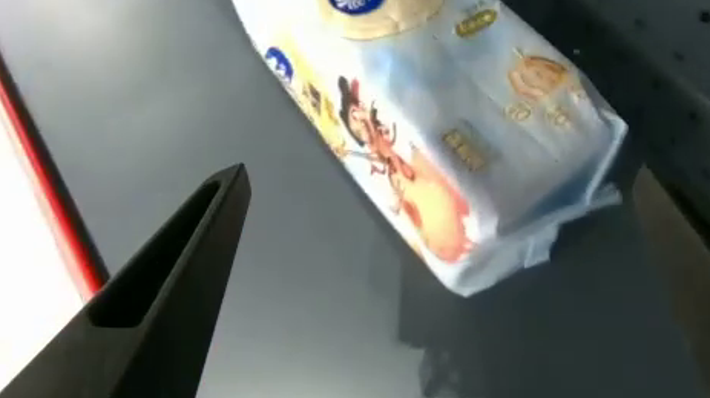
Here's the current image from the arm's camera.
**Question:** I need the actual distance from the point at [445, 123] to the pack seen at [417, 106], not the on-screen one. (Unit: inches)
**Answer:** Approximately 0.5 in

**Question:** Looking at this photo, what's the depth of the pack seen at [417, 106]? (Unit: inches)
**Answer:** Approximately 7.1 in

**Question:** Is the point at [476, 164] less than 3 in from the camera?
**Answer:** No

